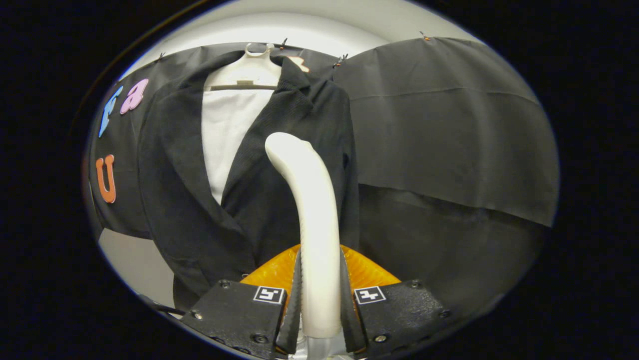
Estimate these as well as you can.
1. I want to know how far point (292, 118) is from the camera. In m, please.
0.214
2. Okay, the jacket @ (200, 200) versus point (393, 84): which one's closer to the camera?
jacket @ (200, 200)
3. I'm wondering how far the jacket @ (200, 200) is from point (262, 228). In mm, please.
101
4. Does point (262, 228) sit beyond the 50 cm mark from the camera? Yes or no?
No
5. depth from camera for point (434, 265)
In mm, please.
342
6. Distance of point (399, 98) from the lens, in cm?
41.3
